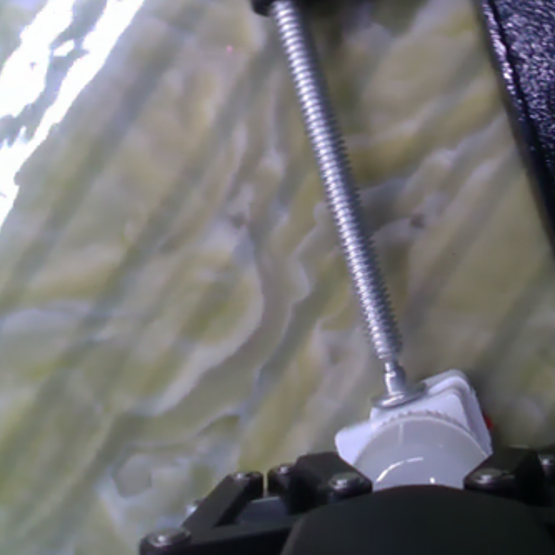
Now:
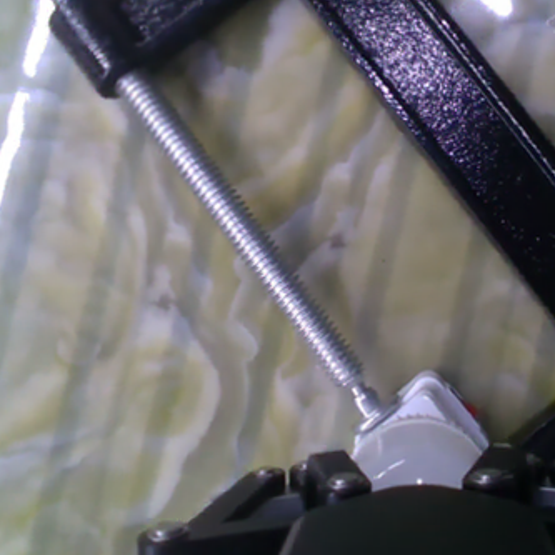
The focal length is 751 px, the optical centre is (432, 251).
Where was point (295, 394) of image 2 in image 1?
[328, 347]
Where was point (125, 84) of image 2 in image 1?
[280, 7]
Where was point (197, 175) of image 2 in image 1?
[315, 116]
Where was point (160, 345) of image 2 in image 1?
[221, 258]
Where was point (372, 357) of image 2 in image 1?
[412, 339]
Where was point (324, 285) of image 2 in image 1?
[391, 258]
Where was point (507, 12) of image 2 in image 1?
out of view
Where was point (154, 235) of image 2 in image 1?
[251, 155]
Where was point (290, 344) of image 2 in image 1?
[340, 300]
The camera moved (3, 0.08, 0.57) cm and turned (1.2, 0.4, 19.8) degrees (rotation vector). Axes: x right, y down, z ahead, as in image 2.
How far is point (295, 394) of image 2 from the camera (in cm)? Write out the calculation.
In image 1: (328, 347)
Lens distortion: small
With the camera's turn undone = (328, 347) rotated by (-1.2, -0.4, -19.8) degrees = (364, 393)
Disparity in x = 364 - 295 = 69 px
Pixels from centre = 364 - 432 = -68 px
Depth = (focal length * move right - pixels from centre * move ahead) / disparity = (751 * 3 - (-68) * 0.57) / 69 = (2253 - (-38.76)) / 69 = 2291.76 / 69 = 33.2 cm
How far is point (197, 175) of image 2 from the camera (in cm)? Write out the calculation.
In image 1: (315, 116)
Lens distortion: small
With the camera's turn undone = (315, 116) rotated by (-1.2, -0.4, -19.8) degrees = (274, 180)
Disparity in x = 274 - 197 = 77 px
Pixels from centre = 274 - 432 = -158 px
Depth = (focal length * move right - pixels from centre * move ahead) / disparity = (751 * 3 - (-158) * 0.57) / 77 = (2253 - (-90.06)) / 77 = 2343.06 / 77 = 30.4 cm
